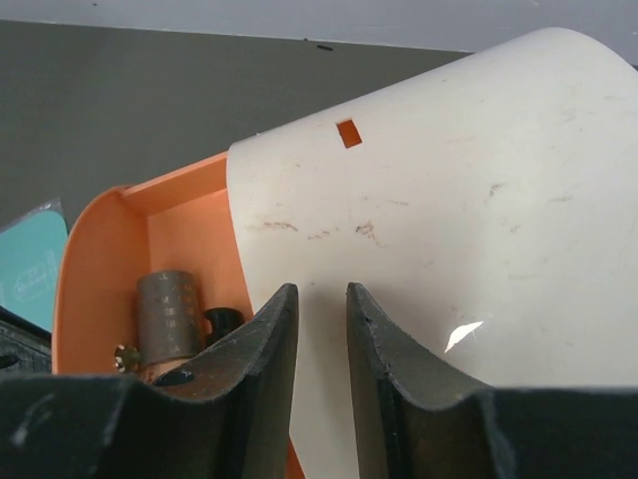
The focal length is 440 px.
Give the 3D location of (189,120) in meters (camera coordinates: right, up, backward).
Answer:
(-0.155, 0.143, -0.531)

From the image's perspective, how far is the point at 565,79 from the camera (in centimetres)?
15.4

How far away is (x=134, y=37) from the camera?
605mm

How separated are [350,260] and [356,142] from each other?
48mm

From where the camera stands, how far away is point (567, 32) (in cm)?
17.3

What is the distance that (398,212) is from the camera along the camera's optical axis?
0.494 ft

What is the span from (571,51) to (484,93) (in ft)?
0.12

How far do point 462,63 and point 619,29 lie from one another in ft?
1.05

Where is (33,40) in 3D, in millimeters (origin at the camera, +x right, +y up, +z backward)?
(-422, 295, -657)

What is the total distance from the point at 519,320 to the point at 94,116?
0.59 meters

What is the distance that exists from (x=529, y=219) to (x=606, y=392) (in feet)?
0.38

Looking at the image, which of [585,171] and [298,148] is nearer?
[585,171]

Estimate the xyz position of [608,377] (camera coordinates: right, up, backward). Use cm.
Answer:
(8.5, -4.0, -12.6)

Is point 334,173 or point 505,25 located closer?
point 334,173

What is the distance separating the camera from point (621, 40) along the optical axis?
15.62 inches

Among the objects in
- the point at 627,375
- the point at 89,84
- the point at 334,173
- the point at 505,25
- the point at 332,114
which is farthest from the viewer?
the point at 89,84

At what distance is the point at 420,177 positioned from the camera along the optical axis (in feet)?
0.50

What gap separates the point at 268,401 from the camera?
0.265ft

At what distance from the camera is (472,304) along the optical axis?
0.454 feet

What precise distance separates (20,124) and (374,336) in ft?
2.22

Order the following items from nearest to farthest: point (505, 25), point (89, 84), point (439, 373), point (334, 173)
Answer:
point (439, 373) → point (334, 173) → point (505, 25) → point (89, 84)

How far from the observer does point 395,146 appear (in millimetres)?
161
